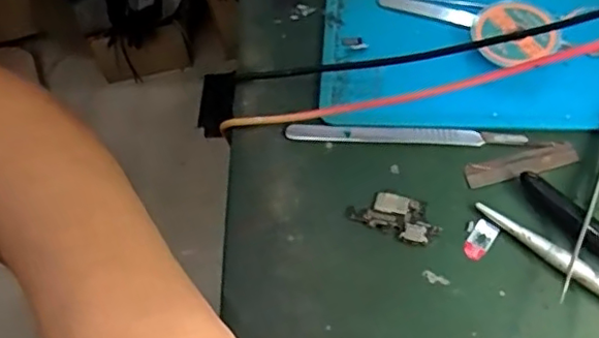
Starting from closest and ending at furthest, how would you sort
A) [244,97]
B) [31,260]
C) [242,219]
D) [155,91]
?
[31,260] < [242,219] < [244,97] < [155,91]

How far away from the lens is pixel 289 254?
11.04 inches

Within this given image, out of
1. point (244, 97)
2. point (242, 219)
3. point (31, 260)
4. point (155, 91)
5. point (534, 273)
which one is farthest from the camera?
point (155, 91)

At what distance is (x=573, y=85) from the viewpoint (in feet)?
1.00

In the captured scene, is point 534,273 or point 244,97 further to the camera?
point 244,97

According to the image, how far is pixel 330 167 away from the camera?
304 mm

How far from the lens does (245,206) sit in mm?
297

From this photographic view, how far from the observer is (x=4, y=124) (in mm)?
288

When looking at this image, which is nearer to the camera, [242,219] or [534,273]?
[534,273]

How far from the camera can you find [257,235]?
289mm

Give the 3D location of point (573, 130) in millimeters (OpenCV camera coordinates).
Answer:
(138, -20, 296)

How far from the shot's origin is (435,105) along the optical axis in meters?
0.31

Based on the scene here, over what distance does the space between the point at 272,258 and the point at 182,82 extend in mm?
1116

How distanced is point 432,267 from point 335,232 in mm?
48

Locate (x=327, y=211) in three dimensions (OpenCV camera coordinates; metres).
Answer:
(0.014, 0.020, 0.291)

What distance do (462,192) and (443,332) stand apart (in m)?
0.07

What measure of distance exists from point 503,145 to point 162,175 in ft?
3.06

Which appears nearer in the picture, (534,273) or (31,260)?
(31,260)

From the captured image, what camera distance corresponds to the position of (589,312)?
9.80 inches

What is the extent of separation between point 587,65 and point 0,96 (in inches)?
11.10

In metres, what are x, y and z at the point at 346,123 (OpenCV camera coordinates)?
(0.024, -0.023, 0.314)

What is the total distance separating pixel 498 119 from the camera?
30.5 cm

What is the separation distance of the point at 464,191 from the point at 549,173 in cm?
4.3
